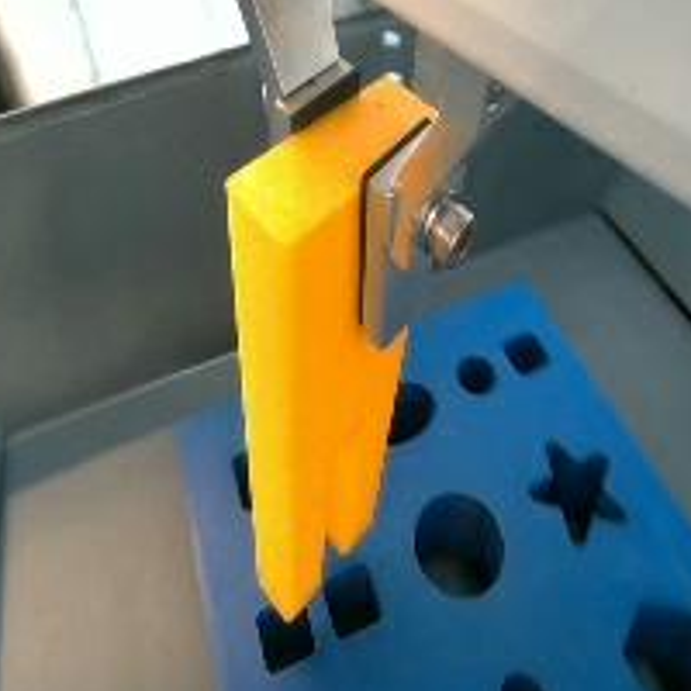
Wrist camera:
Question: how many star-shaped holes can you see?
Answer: there's just one star-shaped hole.

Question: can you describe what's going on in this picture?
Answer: a metal gripper is holding a yellow-orange block with two pointed prongs facing down. below it is a blue board with cutouts of different shapes, such as circles and squares, sitting inside a grey bin.

Question: At what distance from the camera does the spot at (x=340, y=129) appear in centimeters?
Answer: 13.1

Question: I want to know how far the spot at (x=212, y=205) is from the camera. (Unit: centimeters)
Answer: 35.6

Question: What's the camera depth reading for the blue board near (x=554, y=613) in centimeters?
Answer: 24.1

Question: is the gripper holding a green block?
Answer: no, the block is yellow-orange.

